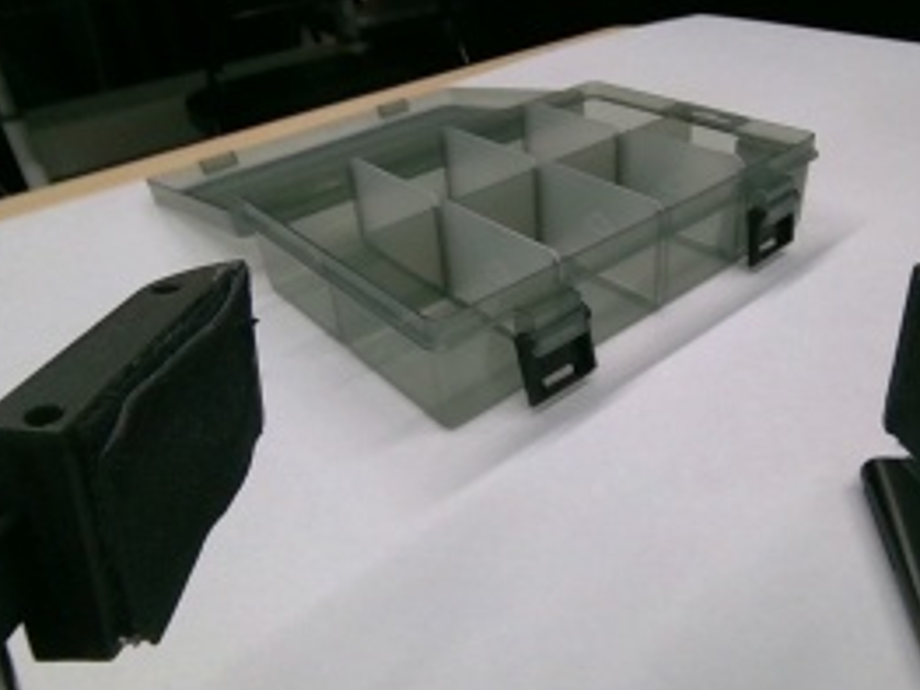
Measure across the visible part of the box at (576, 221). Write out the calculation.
Real span ≈ 21.2 cm
Opposite edges: (297, 305), (813, 150)
Span in pixels = sqrt((813 - 297)^2 + (305 - 150)^2) = 539 px
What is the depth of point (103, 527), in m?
0.07
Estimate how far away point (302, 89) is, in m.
1.33
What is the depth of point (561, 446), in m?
0.22
